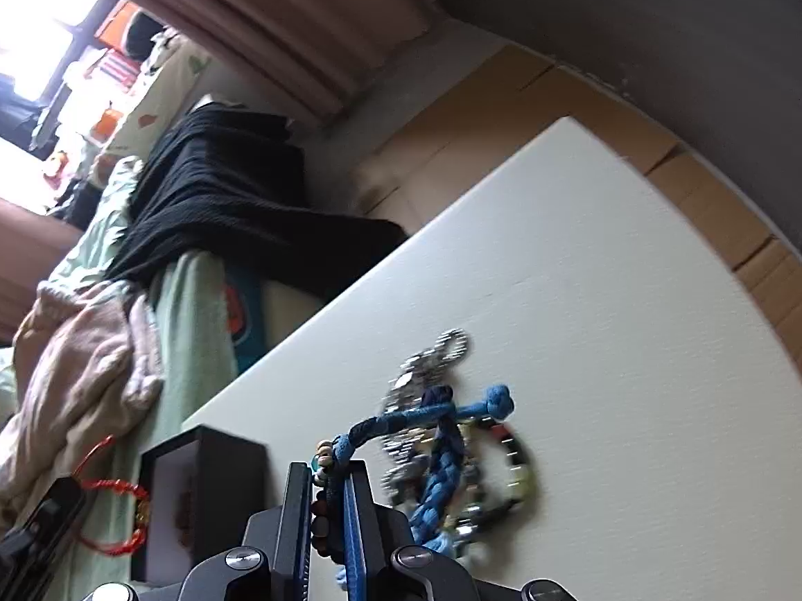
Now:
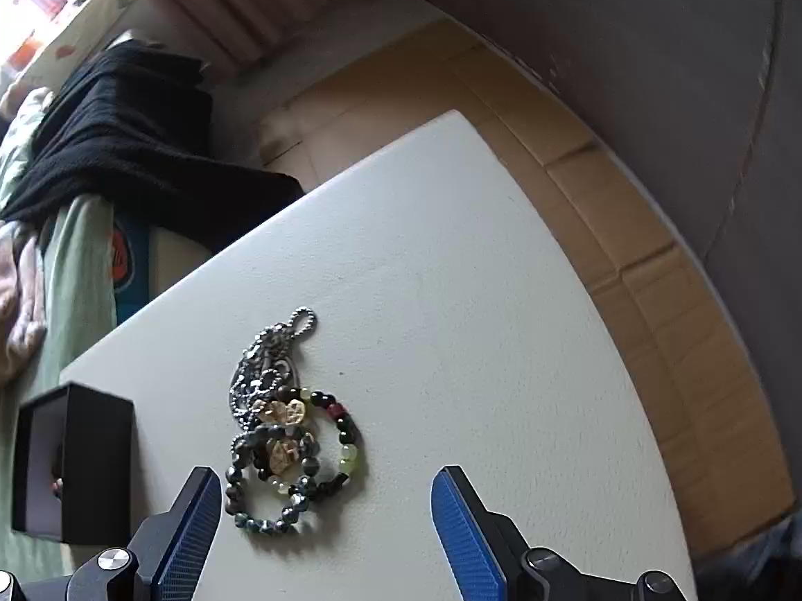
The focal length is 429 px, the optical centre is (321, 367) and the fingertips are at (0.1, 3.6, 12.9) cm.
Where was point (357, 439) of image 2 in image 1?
[527, 458]
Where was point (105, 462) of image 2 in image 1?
[239, 508]
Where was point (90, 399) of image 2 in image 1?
[221, 442]
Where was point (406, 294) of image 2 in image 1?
[558, 303]
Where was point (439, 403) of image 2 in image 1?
[609, 410]
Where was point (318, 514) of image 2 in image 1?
[487, 545]
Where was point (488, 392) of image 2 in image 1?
[656, 392]
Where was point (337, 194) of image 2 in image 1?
[466, 214]
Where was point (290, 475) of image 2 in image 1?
[454, 505]
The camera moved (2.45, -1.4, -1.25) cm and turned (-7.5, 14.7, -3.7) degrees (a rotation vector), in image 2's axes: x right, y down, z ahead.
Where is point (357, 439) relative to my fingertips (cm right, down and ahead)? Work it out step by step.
Match in image 1: (527, 458)
Lens distortion: too large to triangulate
Estimated depth ≈ 20.9 cm
Right of the camera = (x − centre x) × depth / focal length = (357 − 321) × 20.9 / 429 = 1.8 cm
Down from the camera = (y − centre y) × depth / focal length = (439 − 367) × 20.9 / 429 = 3.5 cm
From the fingertips = (right, down, depth) − fingertips = (1.8, 3.5, 20.9) − (0.1, 3.6, 12.9) = (1.7, -0.1, 8.0) cm
Would the fingertips close on that exact spot? no
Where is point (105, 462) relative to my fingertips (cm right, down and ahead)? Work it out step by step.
Match in image 1: (239, 508)
Lens distortion: too large to triangulate
Estimated depth ≈ 27.5 cm
Right of the camera ≈ -15.5 cm
Down from the camera ≈ 6.9 cm
From the fingertips = (right, down, depth) − fingertips = (-15.5, 6.9, 27.5) − (0.1, 3.6, 12.9) = (-15.6, 3.3, 14.6) cm
Would the fingertips close on that exact spot? no
